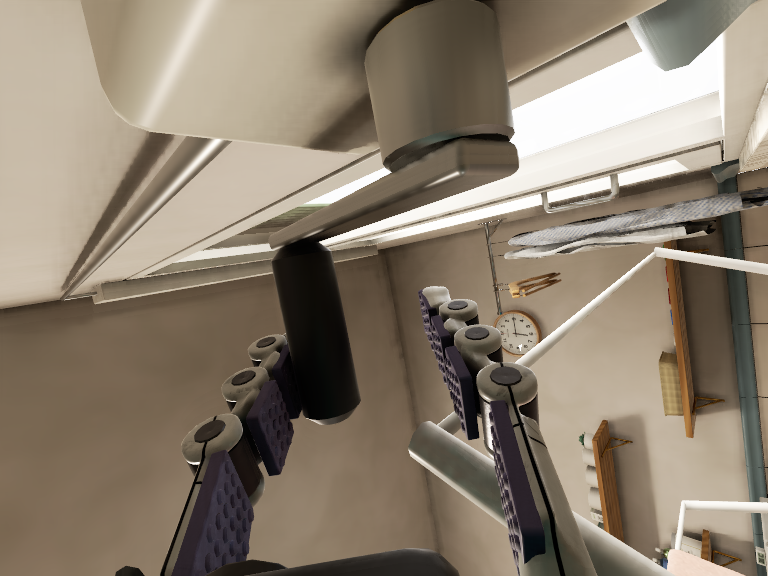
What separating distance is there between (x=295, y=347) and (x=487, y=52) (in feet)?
0.33

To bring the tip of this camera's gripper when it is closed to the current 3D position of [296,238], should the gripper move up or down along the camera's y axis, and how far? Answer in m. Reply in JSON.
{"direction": "up", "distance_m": 0.038}

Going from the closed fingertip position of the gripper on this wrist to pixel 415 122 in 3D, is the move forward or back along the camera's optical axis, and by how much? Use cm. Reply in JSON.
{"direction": "back", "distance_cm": 9.4}

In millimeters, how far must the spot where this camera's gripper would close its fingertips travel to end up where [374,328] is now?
2649

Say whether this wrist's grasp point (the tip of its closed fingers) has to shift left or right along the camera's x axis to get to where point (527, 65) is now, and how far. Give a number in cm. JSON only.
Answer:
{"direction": "right", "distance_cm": 3.9}

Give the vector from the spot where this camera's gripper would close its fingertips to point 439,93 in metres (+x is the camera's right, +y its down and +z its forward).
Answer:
(0.014, -0.051, -0.096)

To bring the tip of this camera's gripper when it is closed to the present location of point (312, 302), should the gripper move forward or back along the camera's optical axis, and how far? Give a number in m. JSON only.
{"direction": "back", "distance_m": 0.031}

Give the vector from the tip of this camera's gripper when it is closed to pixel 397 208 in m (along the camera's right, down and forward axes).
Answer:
(0.009, -0.040, -0.072)

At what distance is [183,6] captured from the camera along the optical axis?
47 mm

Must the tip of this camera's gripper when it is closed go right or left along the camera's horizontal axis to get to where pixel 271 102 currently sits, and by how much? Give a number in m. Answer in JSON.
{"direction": "left", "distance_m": 0.018}

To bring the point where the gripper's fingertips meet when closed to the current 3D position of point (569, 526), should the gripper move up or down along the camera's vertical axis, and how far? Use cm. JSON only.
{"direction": "down", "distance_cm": 1.9}

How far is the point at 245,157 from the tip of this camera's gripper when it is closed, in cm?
15.8

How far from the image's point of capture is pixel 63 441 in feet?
4.83

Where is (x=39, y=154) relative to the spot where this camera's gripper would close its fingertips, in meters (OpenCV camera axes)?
(-0.164, -0.088, 0.023)

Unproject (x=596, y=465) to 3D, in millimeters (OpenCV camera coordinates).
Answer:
(1110, 927, 1810)

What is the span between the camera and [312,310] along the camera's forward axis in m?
0.12

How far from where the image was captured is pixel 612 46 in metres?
0.16

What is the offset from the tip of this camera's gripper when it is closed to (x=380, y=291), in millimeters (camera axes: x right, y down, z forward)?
(-23, 7, 2707)
